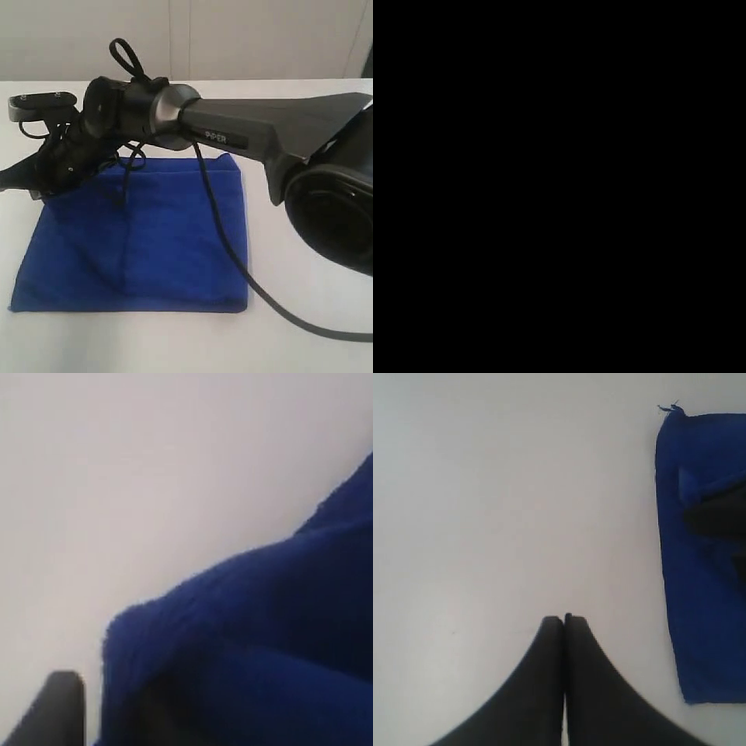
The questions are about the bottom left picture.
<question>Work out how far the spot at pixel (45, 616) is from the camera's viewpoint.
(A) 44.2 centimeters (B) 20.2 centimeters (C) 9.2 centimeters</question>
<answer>B</answer>
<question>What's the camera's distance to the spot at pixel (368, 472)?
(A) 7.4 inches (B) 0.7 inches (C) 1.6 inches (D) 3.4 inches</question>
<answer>A</answer>
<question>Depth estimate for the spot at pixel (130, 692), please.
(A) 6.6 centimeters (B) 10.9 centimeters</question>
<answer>B</answer>
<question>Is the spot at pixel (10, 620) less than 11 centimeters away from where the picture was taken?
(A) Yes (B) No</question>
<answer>B</answer>
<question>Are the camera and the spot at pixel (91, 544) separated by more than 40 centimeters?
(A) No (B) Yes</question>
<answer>A</answer>
